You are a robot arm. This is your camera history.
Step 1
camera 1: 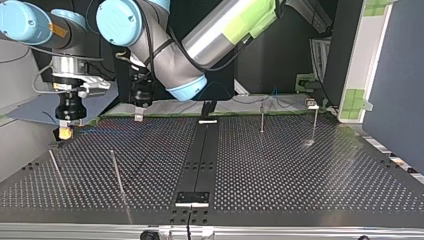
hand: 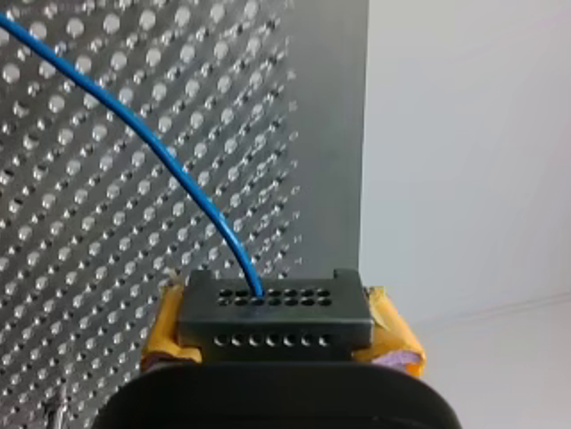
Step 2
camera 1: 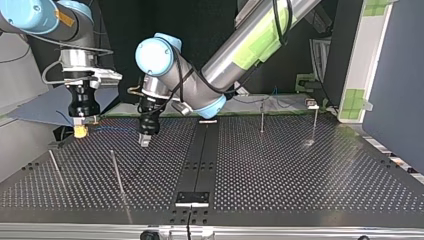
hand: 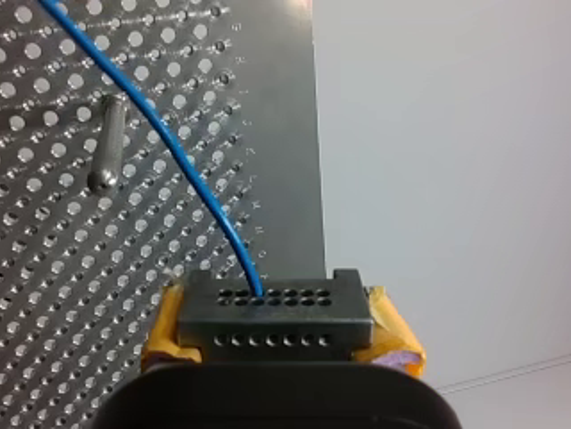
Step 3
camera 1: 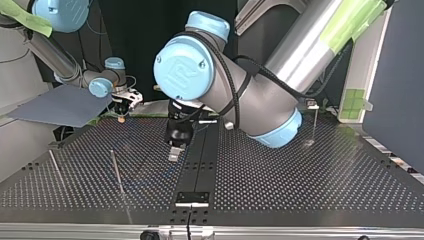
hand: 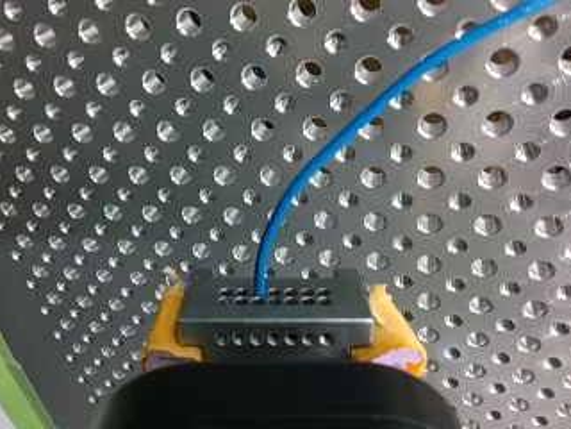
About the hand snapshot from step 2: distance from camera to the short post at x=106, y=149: 23.0 centimeters
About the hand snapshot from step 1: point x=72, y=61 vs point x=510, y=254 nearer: point x=72, y=61
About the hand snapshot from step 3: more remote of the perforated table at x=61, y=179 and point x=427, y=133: the perforated table at x=61, y=179
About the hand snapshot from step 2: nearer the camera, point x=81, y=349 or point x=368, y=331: point x=368, y=331
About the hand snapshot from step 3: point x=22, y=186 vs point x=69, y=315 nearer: point x=22, y=186
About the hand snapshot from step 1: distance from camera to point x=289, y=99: 35.0 centimeters
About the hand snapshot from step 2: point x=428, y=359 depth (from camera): 139.4 centimeters
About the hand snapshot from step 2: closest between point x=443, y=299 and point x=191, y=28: point x=191, y=28
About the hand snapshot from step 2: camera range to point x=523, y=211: 129.8 centimeters
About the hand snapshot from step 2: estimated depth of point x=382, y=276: 126.4 centimeters
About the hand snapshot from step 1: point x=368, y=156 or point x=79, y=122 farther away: point x=368, y=156
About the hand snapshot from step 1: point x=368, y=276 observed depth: 131.2 centimeters
